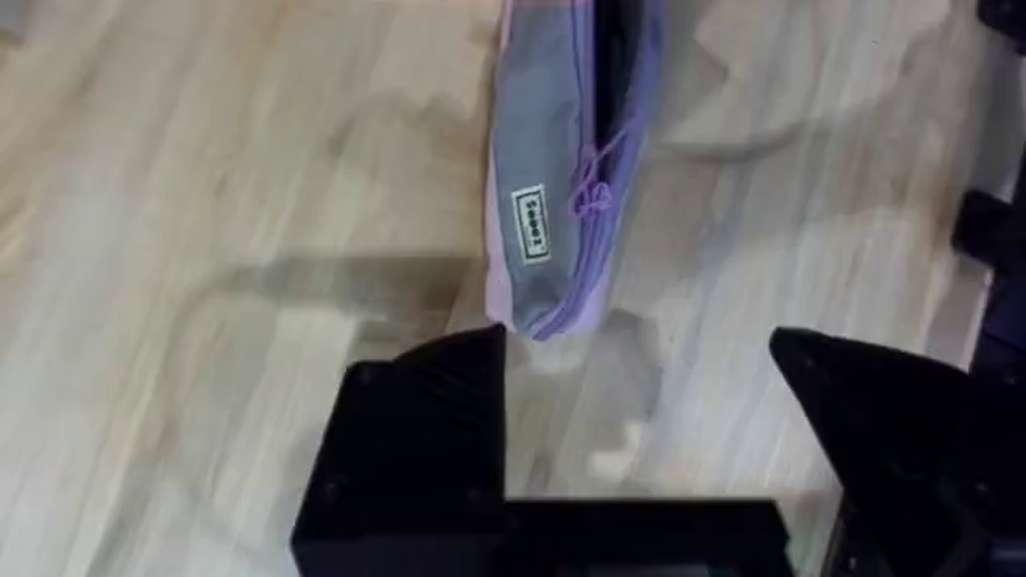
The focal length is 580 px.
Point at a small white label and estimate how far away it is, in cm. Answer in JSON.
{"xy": [529, 197], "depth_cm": 30.1}
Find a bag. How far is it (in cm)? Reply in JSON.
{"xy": [579, 48], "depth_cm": 26.7}
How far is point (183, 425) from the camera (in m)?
0.325
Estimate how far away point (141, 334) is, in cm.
32.2
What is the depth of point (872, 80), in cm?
40.8
